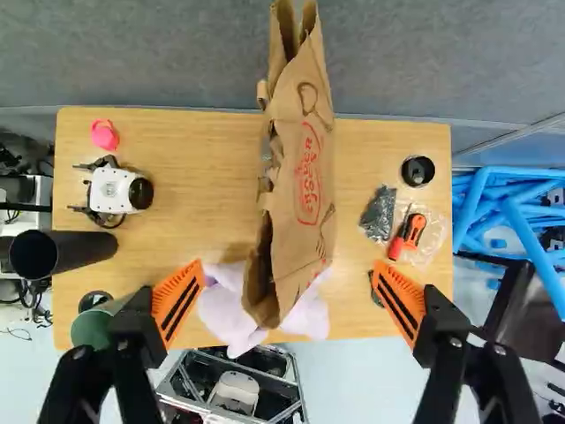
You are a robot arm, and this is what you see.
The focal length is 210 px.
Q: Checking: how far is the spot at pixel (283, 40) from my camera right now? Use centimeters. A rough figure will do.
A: 26
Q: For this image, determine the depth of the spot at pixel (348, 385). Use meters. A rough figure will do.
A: 1.27
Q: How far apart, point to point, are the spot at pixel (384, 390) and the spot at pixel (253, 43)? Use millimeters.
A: 1780
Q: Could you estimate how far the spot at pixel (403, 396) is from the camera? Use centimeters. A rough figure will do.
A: 130
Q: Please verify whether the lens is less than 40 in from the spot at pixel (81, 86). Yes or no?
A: yes
